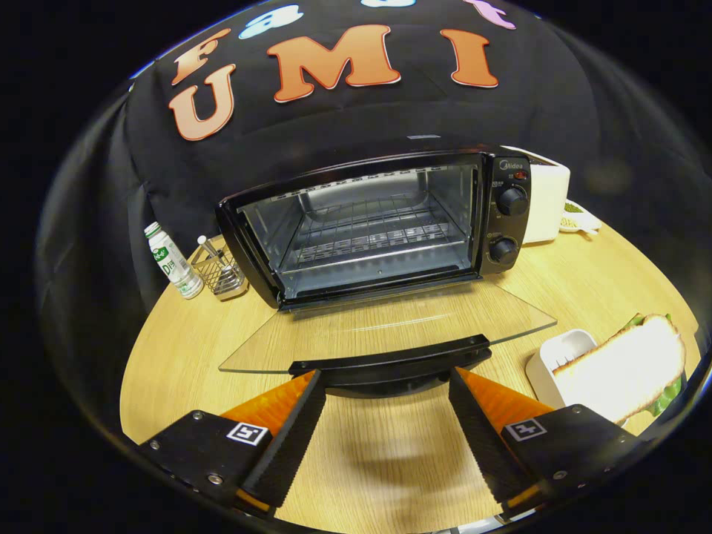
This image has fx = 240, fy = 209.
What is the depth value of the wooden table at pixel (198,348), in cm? 28.9 cm
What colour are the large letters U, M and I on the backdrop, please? The large letters are orange.
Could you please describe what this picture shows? A gripper is in front of an open toaster oven on a wooden table, with a bottle, a wire basket, a white container and a sandwich-like item around it, and a dark cloth with colourful letters behind.
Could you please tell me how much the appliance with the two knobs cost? Sorry, the photo can't show that.
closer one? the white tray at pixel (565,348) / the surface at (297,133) the white tray at pixel (565,348)
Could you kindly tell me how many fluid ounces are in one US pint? There are 16 US fluid ounces in one US pint.
